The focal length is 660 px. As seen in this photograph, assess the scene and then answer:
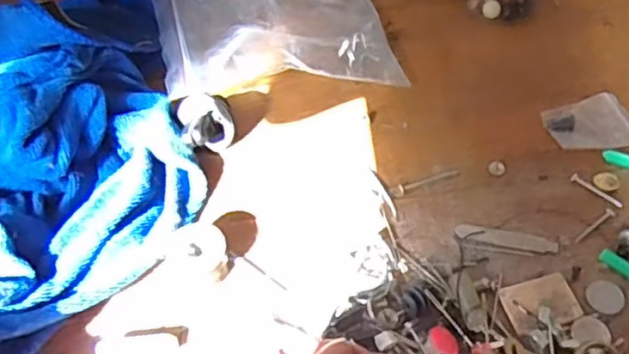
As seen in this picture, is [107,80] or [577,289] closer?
[577,289]

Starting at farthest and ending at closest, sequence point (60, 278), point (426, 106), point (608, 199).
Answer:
point (426, 106), point (608, 199), point (60, 278)

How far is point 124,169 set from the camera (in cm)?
37.1

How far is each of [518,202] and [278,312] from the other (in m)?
0.147

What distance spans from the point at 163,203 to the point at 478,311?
0.177 metres

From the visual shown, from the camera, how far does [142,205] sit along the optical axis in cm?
35.8

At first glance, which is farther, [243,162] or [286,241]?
[243,162]

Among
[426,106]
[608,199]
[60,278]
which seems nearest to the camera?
[60,278]

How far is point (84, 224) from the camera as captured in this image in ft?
1.119

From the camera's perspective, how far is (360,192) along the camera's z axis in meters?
0.377

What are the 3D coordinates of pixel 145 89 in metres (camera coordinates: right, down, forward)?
(-0.101, -0.052, 0.403)

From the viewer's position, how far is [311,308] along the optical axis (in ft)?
1.093

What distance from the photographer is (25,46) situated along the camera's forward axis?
356 millimetres

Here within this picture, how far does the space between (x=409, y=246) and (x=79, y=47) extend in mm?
211

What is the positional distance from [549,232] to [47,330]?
0.256 metres

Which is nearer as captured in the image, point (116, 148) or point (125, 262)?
point (125, 262)

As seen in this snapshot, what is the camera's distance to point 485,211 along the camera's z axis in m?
0.364

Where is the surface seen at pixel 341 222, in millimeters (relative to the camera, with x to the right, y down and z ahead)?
(15, 25, 364)

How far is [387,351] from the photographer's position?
0.313 m

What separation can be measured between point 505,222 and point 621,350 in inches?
3.41

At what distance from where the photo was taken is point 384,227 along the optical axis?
35.9 cm

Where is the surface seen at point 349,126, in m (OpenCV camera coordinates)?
(0.022, -0.031, 0.410)

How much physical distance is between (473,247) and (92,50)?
0.775 feet
